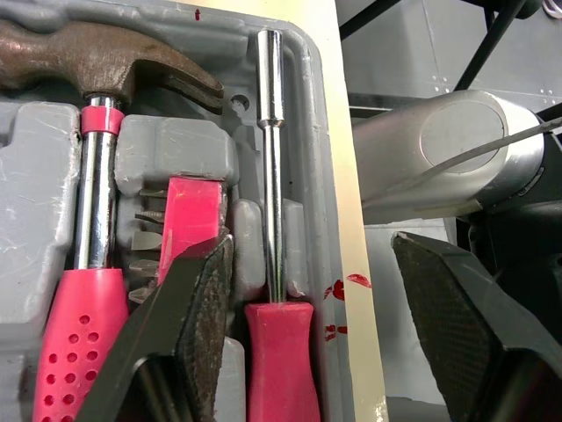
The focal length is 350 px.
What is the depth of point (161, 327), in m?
0.064
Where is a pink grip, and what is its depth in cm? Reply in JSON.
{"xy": [81, 343], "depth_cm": 8.6}
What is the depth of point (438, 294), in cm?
8.1
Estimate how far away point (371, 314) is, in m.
0.125
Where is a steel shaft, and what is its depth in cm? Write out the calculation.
Pixel: (273, 158)
Edges: (269, 30), (273, 301)
Apparent size = √((273 − 269)² + (301 − 30)²) = 271 px
Real size ≈ 9.2 cm
Depth = focal length × real size / apparent size = 350 × 9.2 / 271 = 11.9 cm
